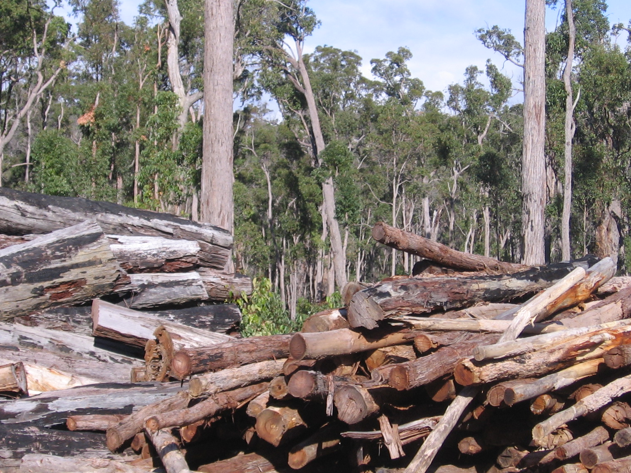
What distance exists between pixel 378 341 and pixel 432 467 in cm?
113

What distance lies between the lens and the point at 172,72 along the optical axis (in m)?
26.8

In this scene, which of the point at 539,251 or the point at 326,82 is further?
the point at 326,82

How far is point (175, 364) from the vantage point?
5009mm

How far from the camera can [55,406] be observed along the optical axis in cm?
566

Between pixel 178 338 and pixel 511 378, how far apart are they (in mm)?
3184

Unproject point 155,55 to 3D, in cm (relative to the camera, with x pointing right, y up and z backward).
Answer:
(-791, 902, -3639)

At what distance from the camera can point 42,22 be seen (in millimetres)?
34068

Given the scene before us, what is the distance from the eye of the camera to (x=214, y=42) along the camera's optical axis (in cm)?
1055

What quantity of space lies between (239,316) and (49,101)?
33.9m

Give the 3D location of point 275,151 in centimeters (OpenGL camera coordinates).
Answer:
(-229, 490, -4177)

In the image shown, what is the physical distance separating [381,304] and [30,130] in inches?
1819

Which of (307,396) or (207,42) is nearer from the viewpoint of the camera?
(307,396)

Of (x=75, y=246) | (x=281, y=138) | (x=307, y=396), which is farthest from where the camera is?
(x=281, y=138)

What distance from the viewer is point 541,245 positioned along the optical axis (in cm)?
1026

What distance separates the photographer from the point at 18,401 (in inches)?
223

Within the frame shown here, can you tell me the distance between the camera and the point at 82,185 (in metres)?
31.6

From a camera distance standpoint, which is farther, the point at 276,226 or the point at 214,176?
the point at 276,226

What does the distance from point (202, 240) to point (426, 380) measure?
16.4 ft

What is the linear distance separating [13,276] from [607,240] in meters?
26.8

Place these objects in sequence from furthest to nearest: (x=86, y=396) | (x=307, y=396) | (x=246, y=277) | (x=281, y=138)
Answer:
(x=281, y=138)
(x=246, y=277)
(x=86, y=396)
(x=307, y=396)

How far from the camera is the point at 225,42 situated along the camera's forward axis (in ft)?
34.7

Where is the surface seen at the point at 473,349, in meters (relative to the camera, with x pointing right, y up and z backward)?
(1.05, -0.75, -4.67)
